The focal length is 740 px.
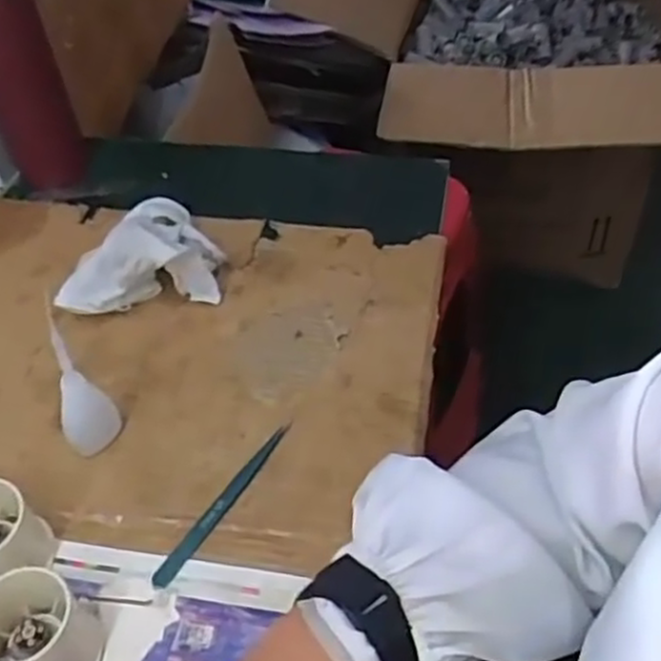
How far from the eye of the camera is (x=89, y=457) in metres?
0.483

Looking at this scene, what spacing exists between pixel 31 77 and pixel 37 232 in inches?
5.13

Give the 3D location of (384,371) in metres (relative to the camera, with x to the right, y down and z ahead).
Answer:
(0.038, 0.029, 0.523)

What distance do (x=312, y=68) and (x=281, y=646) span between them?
1127 millimetres

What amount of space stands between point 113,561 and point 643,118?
98.6cm

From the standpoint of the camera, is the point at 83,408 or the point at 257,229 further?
the point at 257,229

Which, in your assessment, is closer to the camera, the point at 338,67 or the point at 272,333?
the point at 272,333

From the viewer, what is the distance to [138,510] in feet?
1.503

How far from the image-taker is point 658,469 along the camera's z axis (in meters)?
0.343

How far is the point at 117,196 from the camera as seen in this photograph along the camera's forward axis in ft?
2.268

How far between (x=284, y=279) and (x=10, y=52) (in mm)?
292

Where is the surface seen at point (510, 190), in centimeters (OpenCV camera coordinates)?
(34.1, -26.5, 139.6)

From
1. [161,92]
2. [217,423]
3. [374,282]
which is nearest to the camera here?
[217,423]

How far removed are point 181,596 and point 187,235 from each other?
0.279 m

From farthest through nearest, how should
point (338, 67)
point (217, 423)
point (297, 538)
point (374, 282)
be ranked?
1. point (338, 67)
2. point (374, 282)
3. point (217, 423)
4. point (297, 538)

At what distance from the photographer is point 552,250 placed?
1.546m

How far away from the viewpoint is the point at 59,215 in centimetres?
65.6

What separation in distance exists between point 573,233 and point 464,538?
1232mm

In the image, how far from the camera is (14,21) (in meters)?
0.589

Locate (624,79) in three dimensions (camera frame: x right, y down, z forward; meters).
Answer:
(0.473, -0.404, 1.183)

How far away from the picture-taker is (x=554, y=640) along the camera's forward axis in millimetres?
388

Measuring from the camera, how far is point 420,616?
1.162 feet

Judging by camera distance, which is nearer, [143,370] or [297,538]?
[297,538]
